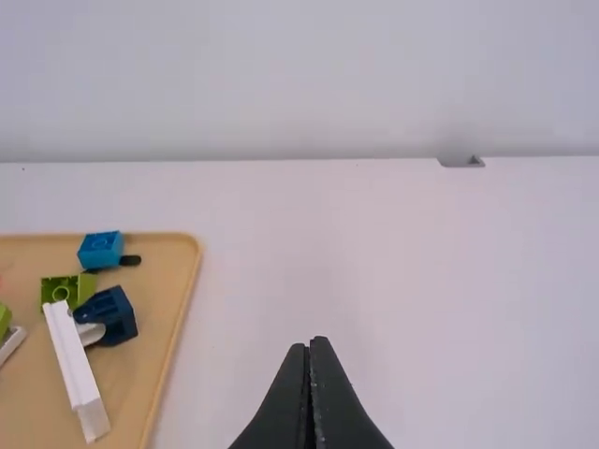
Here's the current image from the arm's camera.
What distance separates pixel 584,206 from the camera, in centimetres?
Pixel 584,206 has a depth from the camera of 45.2 centimetres.
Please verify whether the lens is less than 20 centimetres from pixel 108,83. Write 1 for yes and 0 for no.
0
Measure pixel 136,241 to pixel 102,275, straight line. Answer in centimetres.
As the crow flies, pixel 136,241 to pixel 102,275 is 5.2 centimetres.
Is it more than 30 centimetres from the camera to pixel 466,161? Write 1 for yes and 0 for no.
1
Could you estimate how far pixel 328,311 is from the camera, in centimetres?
The camera sees pixel 328,311 at a depth of 32.1 centimetres.
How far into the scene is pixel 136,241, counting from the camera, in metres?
Pixel 136,241 sits 0.386 metres from the camera.
